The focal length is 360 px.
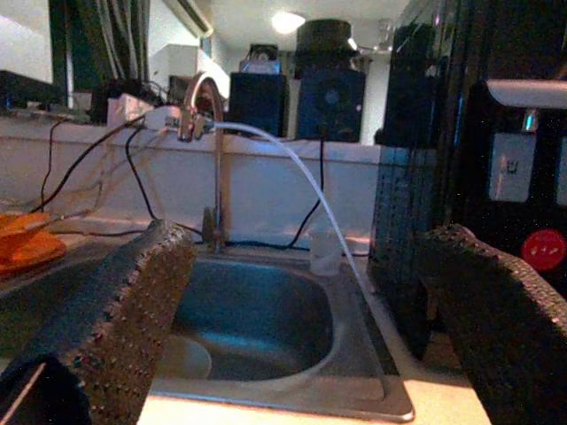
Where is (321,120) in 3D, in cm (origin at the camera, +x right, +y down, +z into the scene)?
(7.9, -18.2, 74.3)

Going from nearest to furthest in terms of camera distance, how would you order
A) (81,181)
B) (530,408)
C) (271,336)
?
1. (530,408)
2. (271,336)
3. (81,181)

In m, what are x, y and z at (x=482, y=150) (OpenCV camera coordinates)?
(0.192, -0.055, 0.342)

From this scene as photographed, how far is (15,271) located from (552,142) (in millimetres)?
712

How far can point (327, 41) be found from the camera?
780 mm

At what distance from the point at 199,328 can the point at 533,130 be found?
0.601 metres

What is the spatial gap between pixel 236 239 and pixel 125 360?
692 millimetres

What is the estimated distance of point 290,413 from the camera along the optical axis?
0.285 meters

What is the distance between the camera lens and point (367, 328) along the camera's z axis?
446 millimetres

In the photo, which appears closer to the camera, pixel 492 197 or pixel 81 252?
pixel 492 197

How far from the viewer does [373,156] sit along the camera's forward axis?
692 millimetres

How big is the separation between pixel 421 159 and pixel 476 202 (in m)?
0.074

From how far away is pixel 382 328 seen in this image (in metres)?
0.448

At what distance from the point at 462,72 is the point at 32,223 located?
2.220 ft

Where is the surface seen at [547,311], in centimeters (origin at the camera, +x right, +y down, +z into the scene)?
(4.7, 1.8, 6.2)

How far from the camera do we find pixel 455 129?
13.36 inches

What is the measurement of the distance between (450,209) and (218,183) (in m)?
0.454

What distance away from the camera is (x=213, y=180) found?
728 millimetres

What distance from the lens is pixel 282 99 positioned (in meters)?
0.790

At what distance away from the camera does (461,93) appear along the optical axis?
331mm

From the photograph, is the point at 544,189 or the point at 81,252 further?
the point at 81,252

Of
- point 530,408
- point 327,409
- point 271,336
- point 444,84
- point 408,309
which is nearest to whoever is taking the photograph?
point 530,408
